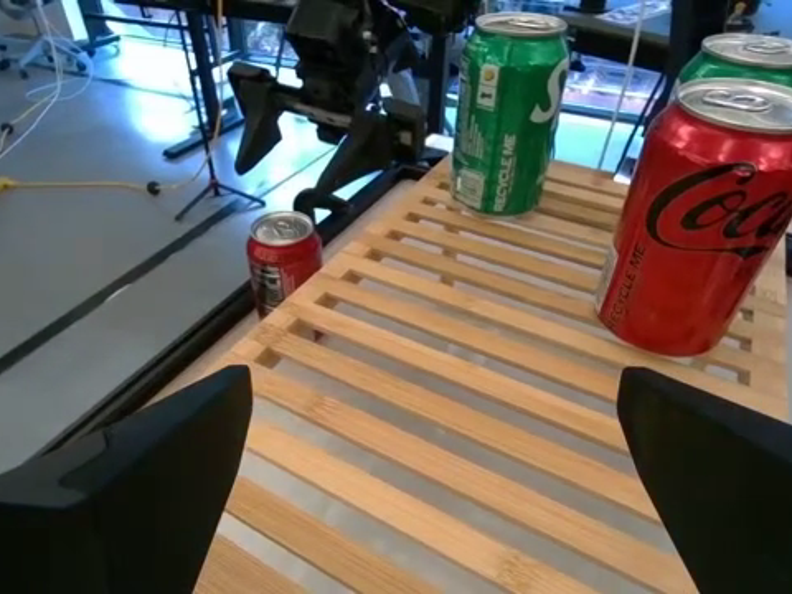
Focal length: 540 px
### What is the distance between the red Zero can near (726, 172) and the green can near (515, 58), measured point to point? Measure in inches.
5.9

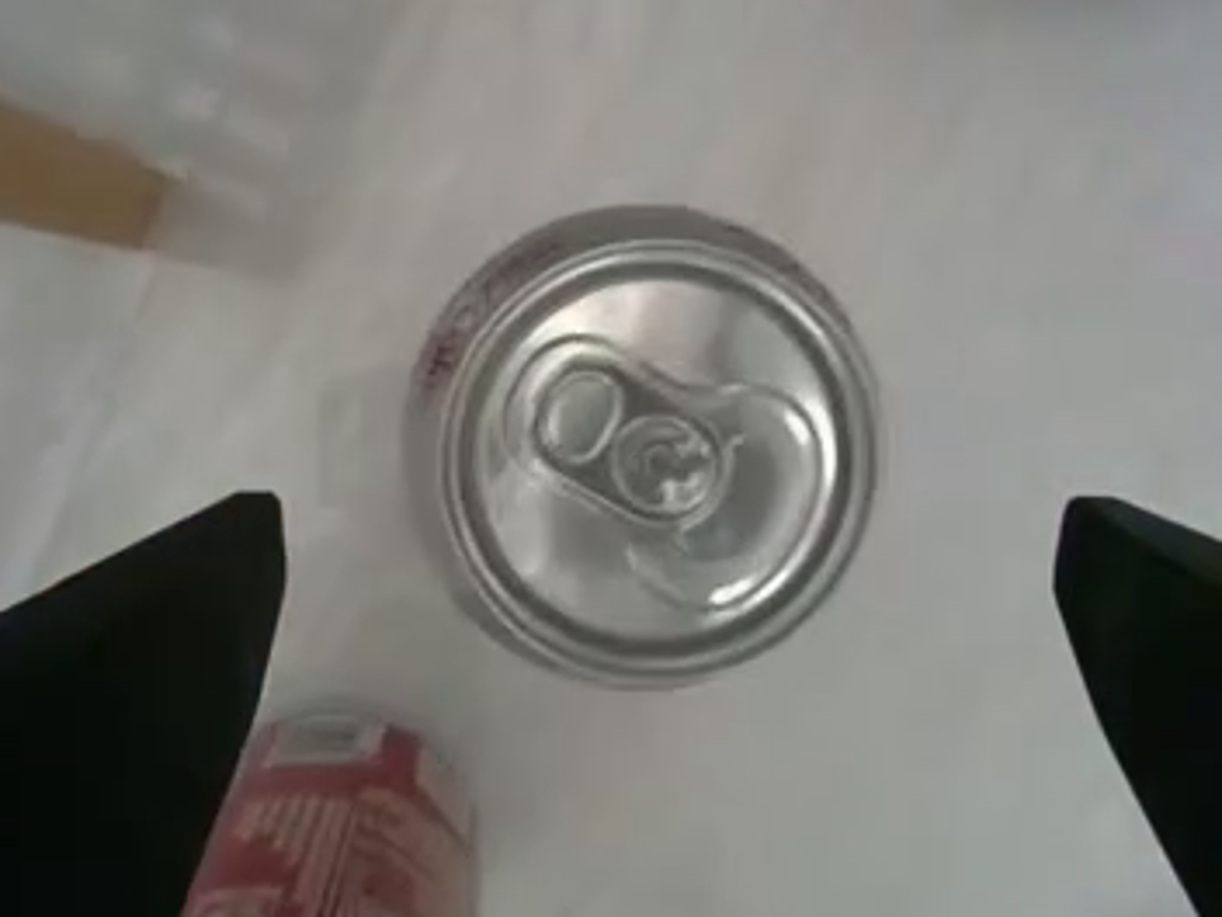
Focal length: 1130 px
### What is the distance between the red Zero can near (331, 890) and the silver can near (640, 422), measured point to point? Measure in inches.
4.6

